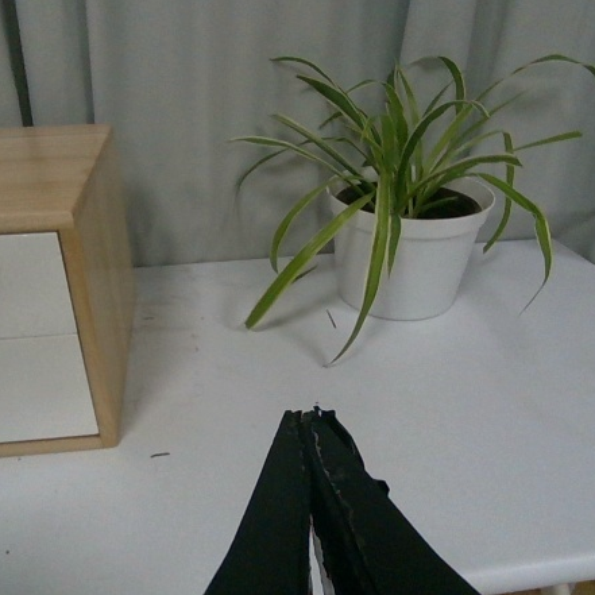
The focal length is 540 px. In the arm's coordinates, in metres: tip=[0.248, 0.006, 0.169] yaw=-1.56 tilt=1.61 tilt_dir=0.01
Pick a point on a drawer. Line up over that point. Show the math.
Drawer: pixel (20, 266)
Spot straight below the gripper: below the picture
Error right in the picture ≈ -0.151 m
Error up in the picture ≈ 0.244 m
Picture right, in the arm's axes = (cos(yaw), sin(yaw)) = (cos(-1.56), sin(-1.56)) = (0.011, -1.000)
Picture up, in the arm's axes = (-sin(yaw), cos(yaw)) = (1.000, 0.011)
Move = error right * picture right + error up * picture up = -0.151 * (0.011, -1.000) + 0.244 * (1.000, 0.011) = (0.242, 0.154) m
New position = tip + move = (0.248, 0.006) + (0.242, 0.154) = (0.490, 0.160) m
Distance to move = sqrt(0.242^2 + 0.154^2) = 0.287 m
Lined up to begin with (within 0.02 m)? 0.287 >= 0.02, so no
